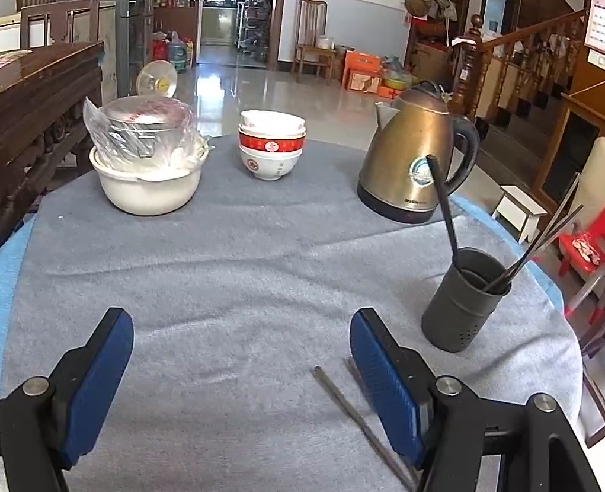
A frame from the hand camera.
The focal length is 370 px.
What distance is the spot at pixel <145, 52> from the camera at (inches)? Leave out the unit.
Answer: 117.9
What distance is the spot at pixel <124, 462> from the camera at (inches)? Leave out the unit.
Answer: 9.4
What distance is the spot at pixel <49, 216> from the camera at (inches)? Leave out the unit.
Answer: 17.8
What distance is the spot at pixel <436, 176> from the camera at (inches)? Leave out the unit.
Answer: 12.8
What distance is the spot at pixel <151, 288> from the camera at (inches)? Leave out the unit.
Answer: 15.8
